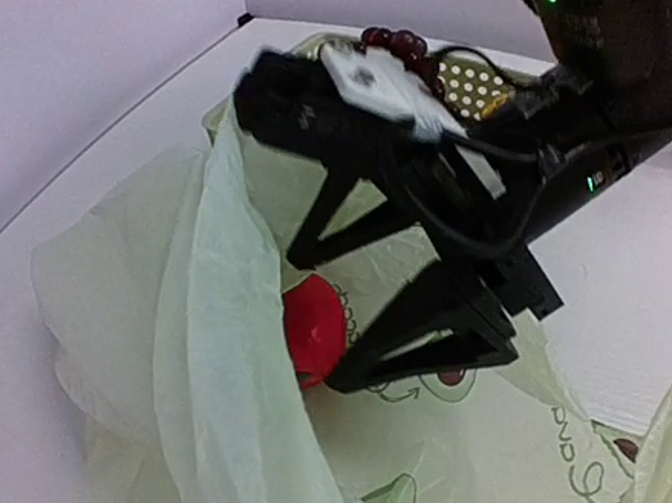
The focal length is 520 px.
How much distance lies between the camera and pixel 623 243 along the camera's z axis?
41.4 cm

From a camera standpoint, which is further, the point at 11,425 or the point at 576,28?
the point at 11,425

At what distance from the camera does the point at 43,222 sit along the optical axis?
49.0cm

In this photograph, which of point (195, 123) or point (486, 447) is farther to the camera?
point (195, 123)

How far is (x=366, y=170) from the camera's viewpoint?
0.545ft

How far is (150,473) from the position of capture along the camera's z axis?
0.988 feet

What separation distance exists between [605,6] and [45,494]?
15.97 inches

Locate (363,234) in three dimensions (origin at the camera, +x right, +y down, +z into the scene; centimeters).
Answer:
(1.2, -0.7, 23.0)

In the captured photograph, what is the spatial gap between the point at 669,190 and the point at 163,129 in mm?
568

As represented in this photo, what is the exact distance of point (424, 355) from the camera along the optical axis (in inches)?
8.17

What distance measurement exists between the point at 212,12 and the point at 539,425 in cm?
75.2

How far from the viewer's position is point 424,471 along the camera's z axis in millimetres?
277

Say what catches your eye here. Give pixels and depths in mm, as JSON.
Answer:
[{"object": "plastic bag", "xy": [498, 450], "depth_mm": 278}]

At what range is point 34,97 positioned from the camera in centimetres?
51.6

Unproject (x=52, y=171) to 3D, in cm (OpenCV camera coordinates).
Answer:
(-34.7, -10.0, 57.2)

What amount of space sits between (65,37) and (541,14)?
0.567 m

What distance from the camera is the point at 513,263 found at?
0.177m

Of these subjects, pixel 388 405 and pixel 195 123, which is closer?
pixel 388 405
